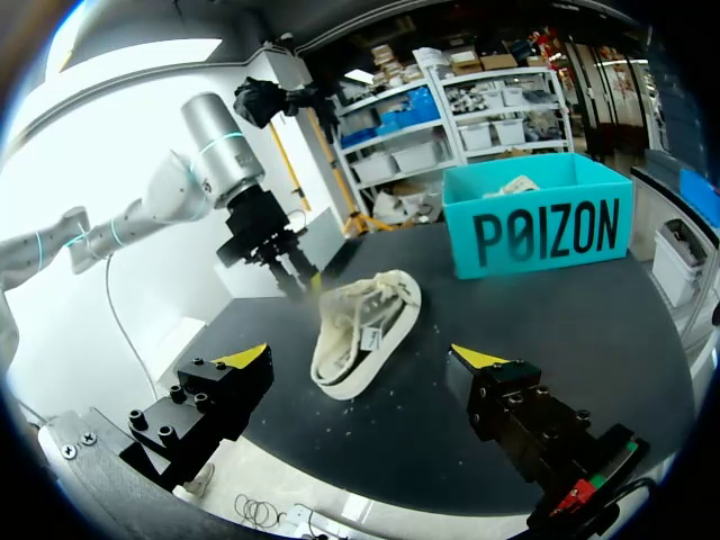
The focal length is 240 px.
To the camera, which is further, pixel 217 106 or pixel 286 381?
pixel 286 381

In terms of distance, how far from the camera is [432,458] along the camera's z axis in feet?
0.637

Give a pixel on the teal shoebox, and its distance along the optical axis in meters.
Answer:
(540, 231), 0.318 meters

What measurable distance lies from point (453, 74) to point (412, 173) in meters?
1.134

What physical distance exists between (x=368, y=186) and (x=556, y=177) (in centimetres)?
216.3

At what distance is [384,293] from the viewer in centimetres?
35.5

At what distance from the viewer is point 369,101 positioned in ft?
6.233

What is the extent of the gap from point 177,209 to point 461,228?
0.467 metres

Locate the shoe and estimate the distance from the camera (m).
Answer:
[366, 321], 0.336 m

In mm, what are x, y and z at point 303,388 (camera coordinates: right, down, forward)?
(-99, 202, 352)

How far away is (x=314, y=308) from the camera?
54.4cm

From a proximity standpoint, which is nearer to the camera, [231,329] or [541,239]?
[541,239]

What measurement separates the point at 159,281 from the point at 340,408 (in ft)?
4.920

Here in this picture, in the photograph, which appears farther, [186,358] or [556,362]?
[186,358]

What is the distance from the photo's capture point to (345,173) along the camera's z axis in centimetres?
246.4

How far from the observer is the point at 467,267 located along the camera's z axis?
1.363ft

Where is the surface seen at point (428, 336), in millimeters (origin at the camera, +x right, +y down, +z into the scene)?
(104, 110, 357)

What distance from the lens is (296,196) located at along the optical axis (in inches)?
84.56

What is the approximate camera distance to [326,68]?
6.999 ft
